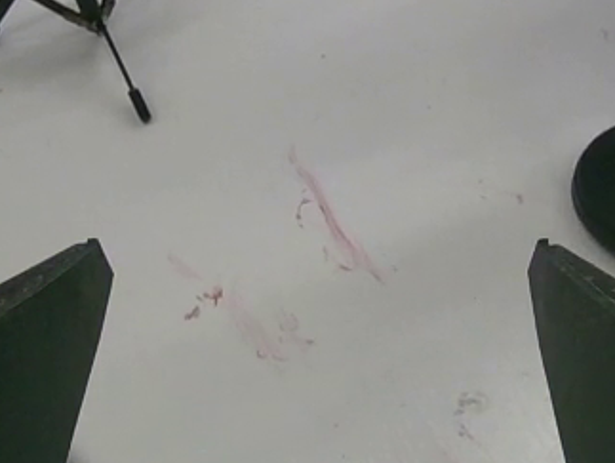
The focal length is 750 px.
The camera is separated from point [423, 343] by 396 millimeters.
The camera sees point [326, 300] at a depth of 416 millimeters.
Ranking point [471, 140] and point [132, 395] by depth, the farther comes out as point [471, 140].
Point [471, 140] lies at a distance from point [326, 300] of about 142 millimeters.
The offset in depth of point [153, 128] relative to point [606, 210] is 84 millimeters.
